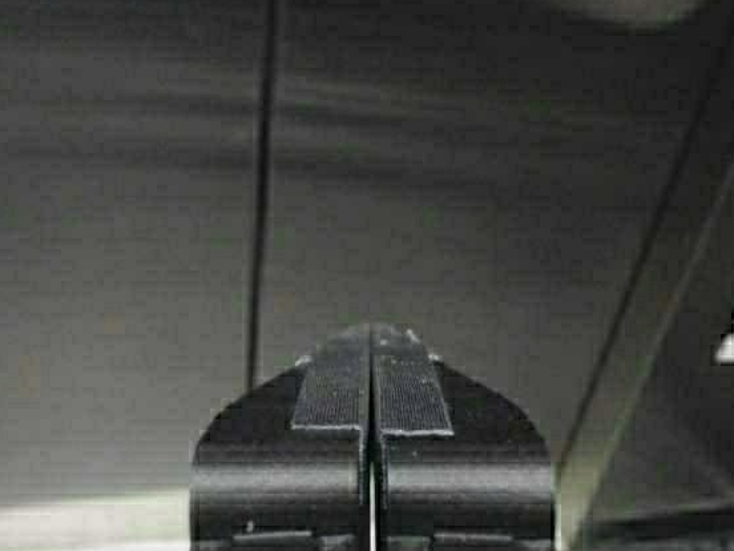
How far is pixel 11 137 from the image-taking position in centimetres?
79.6

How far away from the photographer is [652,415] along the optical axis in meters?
1.084

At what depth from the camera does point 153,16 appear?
2.475 feet

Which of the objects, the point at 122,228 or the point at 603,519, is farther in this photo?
the point at 603,519

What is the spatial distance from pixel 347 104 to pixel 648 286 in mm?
417

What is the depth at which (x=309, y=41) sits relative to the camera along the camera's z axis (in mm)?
788

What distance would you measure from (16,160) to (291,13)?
283 millimetres

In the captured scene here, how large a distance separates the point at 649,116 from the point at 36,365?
686 mm

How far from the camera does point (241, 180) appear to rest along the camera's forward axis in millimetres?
861

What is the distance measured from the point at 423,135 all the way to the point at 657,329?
1.210 feet

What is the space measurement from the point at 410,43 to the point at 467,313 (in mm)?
330

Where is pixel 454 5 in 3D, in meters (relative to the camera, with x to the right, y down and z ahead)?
(0.077, -0.237, 0.786)

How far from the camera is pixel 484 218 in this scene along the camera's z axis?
927 mm

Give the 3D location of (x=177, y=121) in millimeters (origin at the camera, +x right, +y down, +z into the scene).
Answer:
(-173, -140, 815)

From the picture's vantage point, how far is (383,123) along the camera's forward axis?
0.846 metres

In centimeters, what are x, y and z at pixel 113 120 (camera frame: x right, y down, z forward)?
(-22.8, -13.9, 80.4)

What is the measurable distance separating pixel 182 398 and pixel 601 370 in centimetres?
51.2

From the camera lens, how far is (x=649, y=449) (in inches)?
44.15

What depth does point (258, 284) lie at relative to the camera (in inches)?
36.80
